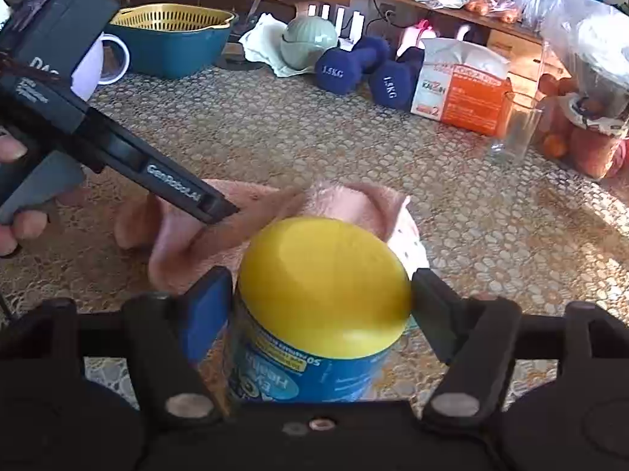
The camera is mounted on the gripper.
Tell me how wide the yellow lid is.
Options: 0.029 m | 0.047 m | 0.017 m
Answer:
0.047 m
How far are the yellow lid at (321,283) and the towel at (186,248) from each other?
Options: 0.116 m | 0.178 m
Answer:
0.178 m
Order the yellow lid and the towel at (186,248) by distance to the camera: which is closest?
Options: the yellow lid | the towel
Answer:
the yellow lid
